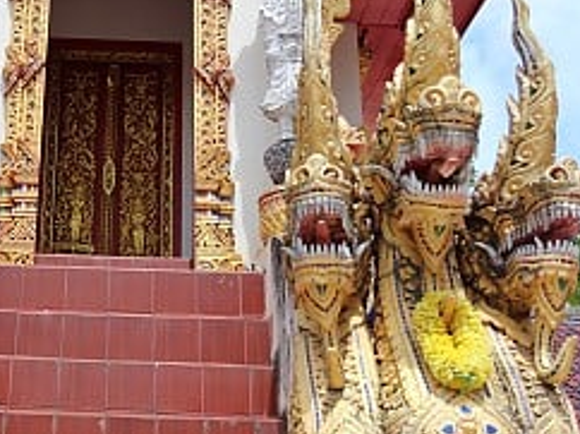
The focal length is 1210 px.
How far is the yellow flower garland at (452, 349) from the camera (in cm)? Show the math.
Edge pixels: (435, 290), (472, 395)
Real size ≈ 33.3 cm
Size in the image = √((472 − 435)² + (395 − 290)²) = 111 px
Depth = focal length × real size / size in the image = 1210 × 33.3 / 111 = 363.0 cm
